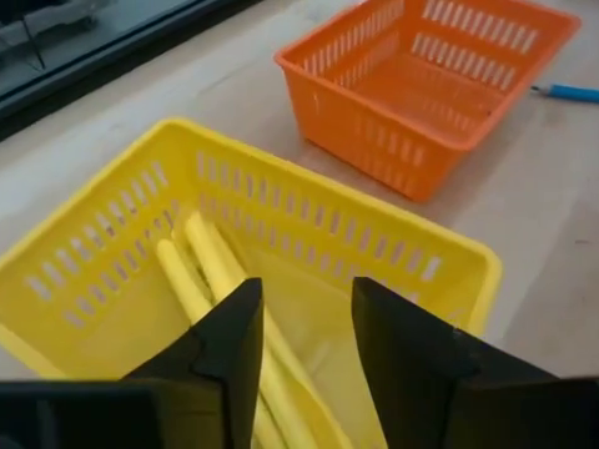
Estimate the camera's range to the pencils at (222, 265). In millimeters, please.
180 millimeters.
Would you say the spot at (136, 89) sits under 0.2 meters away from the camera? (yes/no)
No.
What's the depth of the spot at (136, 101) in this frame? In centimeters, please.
28 centimeters.
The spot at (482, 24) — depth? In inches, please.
11 inches.
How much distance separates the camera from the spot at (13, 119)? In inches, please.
10 inches.
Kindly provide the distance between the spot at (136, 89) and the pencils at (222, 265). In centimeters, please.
18 centimeters.
